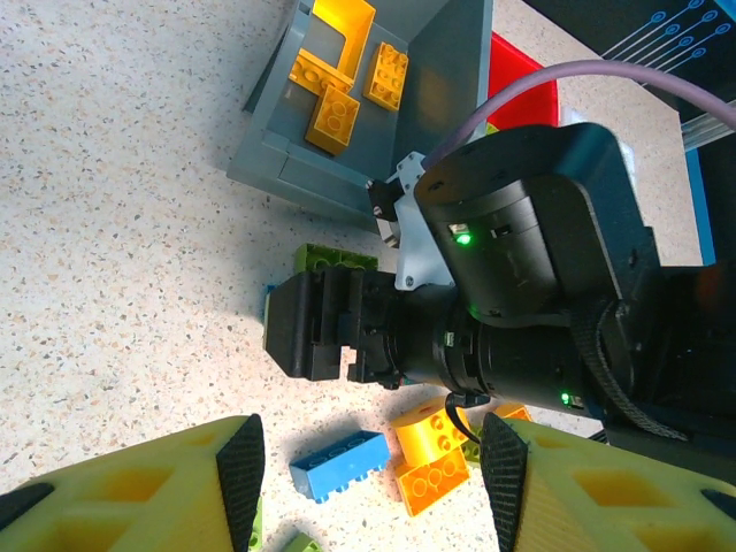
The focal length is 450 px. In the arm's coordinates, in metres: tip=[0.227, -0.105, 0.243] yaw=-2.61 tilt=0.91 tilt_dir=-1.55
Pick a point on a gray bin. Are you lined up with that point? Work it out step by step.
Gray bin: pixel (443, 35)
Going straight down, the gripper lands at: (179, 415)
Gap right in the picture ≈ 0.174 m
Gap up in the picture ≈ 0.331 m
Picture right, in the arm's axes = (cos(yaw), sin(yaw)) = (cos(-2.61), sin(-2.61)) = (-0.862, -0.507)
Picture up, in the arm's axes = (-sin(yaw), cos(yaw)) = (0.507, -0.862)
Move = gap right * picture right + gap up * picture up = 0.174 * (-0.862, -0.507) + 0.331 * (0.507, -0.862) = (0.018, -0.374) m
Goal = tip + move = (0.227, -0.105) + (0.018, -0.374) = (0.245, -0.479) m
Length of the move = sqrt(0.018^2 + (-0.374)^2) = 0.374 m
Lined up (within 0.02 m)? 0.374 >= 0.02, so no
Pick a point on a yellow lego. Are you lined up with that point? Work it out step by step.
Yellow lego: pixel (386, 71)
Going straight down, the gripper lands at: (179, 415)
Gap right in the picture ≈ 0.139 m
Gap up in the picture ≈ 0.303 m
Picture right, in the arm's axes = (cos(yaw), sin(yaw)) = (cos(-2.61), sin(-2.61)) = (-0.862, -0.507)
Picture up, in the arm's axes = (-sin(yaw), cos(yaw)) = (0.507, -0.862)
Move = gap right * picture right + gap up * picture up = 0.139 * (-0.862, -0.507) + 0.303 * (0.507, -0.862) = (0.034, -0.332) m
Goal = tip + move = (0.227, -0.105) + (0.034, -0.332) = (0.261, -0.437) m
Length of the move = sqrt(0.034^2 + (-0.332)^2) = 0.334 m
Lined up (within 0.02 m)? 0.334 >= 0.02, so no
